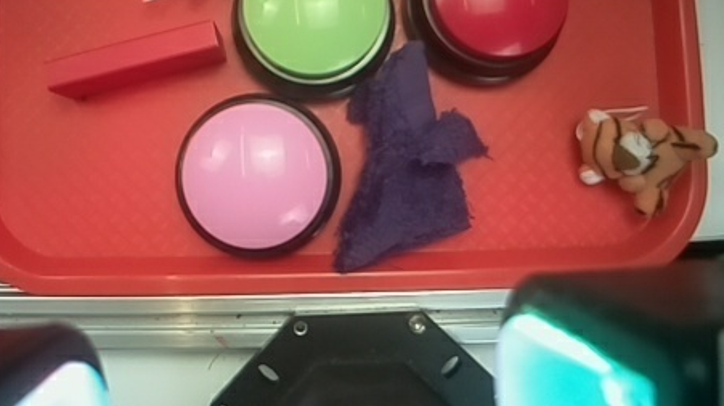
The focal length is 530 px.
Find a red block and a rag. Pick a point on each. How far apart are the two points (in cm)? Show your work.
Red block: at (135, 61), depth ≈ 26.1 cm
Rag: at (411, 162), depth ≈ 26.4 cm
Difference across the image ≈ 14.6 cm
Depth difference = 26.4 − 26.1 = 0.3 cm
Distance = √(difference across the image² + depth difference²) = √(14.6² + 0.3²) = 14.6 cm
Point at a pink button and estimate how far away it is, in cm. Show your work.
Position in the image: (259, 174)
Edges: (175, 175), (337, 175)
Span in the image = 337 − 175 = 162 px
Physical span ≈ 8.1 cm
Depth = focal length × physical span ÷ span in the image = 530 × 8.1 ÷ 162 = 26.5 cm
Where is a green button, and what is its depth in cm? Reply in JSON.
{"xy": [315, 10], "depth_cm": 26.0}
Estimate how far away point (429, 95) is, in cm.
27.4
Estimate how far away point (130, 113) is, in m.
0.288
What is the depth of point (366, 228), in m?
0.270
